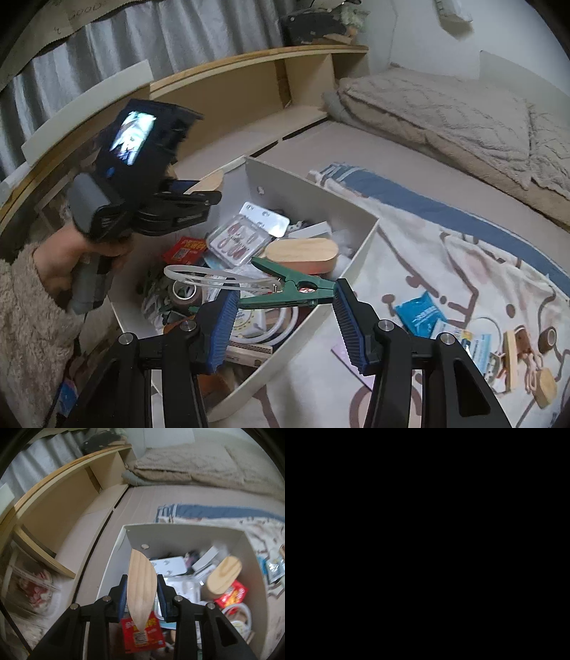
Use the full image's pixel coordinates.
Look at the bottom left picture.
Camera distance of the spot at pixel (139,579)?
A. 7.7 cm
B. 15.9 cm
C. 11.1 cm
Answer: C
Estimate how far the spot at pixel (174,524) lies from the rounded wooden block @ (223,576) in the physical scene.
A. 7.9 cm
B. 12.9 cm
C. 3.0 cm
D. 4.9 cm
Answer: B
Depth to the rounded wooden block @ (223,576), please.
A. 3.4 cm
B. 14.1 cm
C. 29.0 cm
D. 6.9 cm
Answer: B
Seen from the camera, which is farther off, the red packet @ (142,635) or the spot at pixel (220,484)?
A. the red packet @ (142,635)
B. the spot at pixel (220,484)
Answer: B
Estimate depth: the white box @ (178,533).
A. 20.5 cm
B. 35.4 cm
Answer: A
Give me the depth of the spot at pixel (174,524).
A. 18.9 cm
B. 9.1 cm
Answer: A
